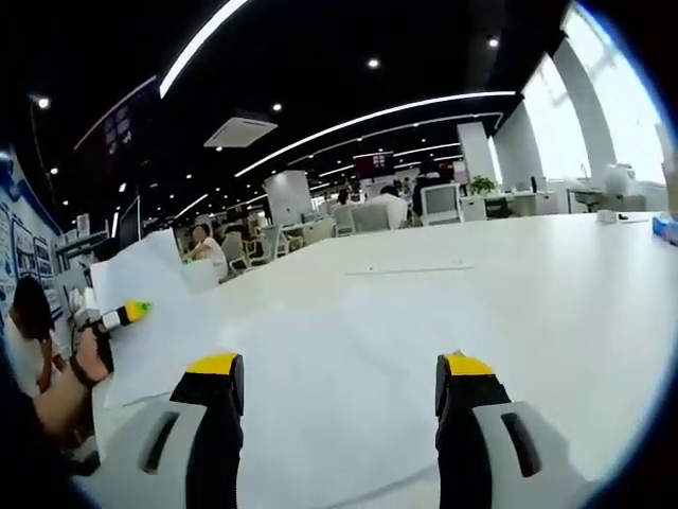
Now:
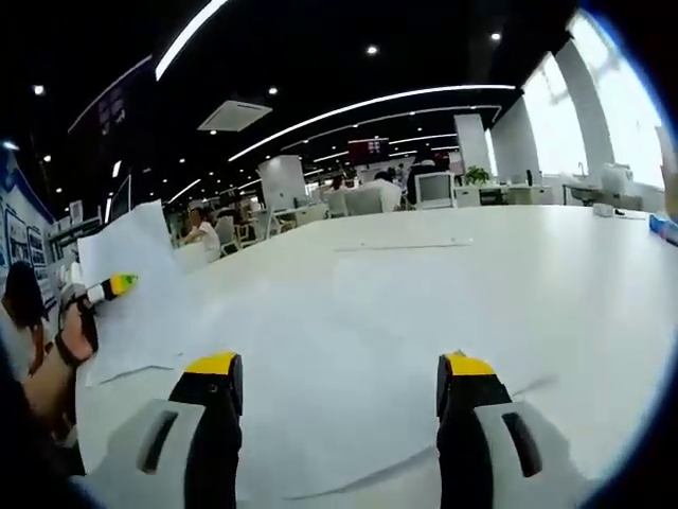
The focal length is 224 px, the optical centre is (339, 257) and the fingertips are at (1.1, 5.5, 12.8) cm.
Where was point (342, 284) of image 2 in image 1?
[350, 306]
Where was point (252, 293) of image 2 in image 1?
[262, 316]
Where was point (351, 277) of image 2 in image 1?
[359, 299]
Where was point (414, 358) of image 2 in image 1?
[419, 382]
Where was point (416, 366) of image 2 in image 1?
[420, 390]
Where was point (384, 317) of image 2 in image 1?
[390, 344]
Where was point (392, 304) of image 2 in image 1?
[399, 331]
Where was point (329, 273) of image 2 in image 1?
[338, 294]
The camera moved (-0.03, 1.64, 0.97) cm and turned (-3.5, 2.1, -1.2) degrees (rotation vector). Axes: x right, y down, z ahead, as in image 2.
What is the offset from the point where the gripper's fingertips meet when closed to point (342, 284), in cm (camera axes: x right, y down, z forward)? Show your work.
Same point in image 1: (350, 306)
Lens distortion: small
Without the rotation = (350, 306) rotated by (3.5, -2.1, 1.2) degrees = (341, 292)
Parallax in y = 292 - 284 = 8 px, too small to triangulate
Depth ≈ 31.5 cm
Right of the camera = (x - centre x) · depth / focal length = (342 - 339) · 31.5 / 224 = 0.4 cm
Down from the camera = (y - centre y) · depth / focal length = (284 - 257) · 31.5 / 224 = 3.8 cm
From the fingertips = (right, down, depth) - fingertips = (0.4, 3.8, 31.5) - (1.1, 5.5, 12.8) = (-0.7, -1.7, 18.7) cm
Between the fingers? no
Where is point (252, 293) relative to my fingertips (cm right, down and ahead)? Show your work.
Same point in image 1: (262, 316)
Lens distortion: small
Without the rotation = (262, 316) rotated by (3.5, -2.1, 1.2) degrees = (253, 301)
Parallax in y = 301 - 293 = 8 px, too small to triangulate
Depth ≈ 34.3 cm
Right of the camera ≈ -14.2 cm
Down from the camera ≈ 5.8 cm
From the fingertips = (right, down, depth) - fingertips = (-14.2, 5.8, 34.3) - (1.1, 5.5, 12.8) = (-15.3, 0.3, 21.5) cm
Between the fingers? no
